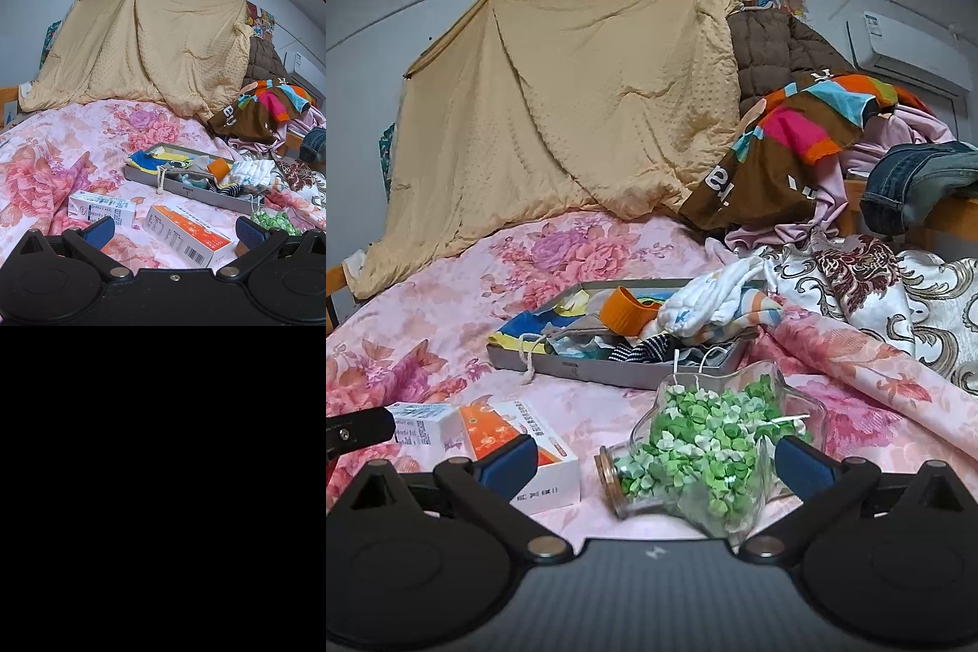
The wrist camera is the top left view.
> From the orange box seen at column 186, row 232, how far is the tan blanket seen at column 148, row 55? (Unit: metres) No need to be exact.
1.00 m.
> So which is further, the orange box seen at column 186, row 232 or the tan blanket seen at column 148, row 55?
The tan blanket.
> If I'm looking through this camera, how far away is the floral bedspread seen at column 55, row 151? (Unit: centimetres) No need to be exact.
39 cm.
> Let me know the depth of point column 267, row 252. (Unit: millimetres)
66 mm.
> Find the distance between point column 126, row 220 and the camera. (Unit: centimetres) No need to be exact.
28 cm.
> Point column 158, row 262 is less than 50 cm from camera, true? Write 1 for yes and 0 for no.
1
